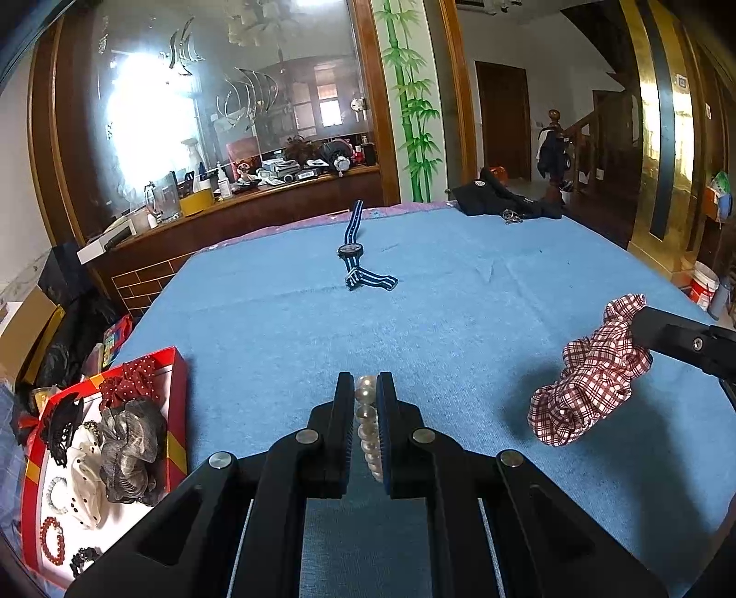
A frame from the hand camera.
The depth of the spot at 583,395 is 10 cm.
Given the spot at 136,253 and the spot at 586,317, the farther one from the lens is the spot at 136,253.
Measured point to point, the spot at 275,240 and the spot at 583,395 are 57 cm apart.
Measured point to point, the spot at 136,253 and the spot at 494,353 are 106 cm apart.
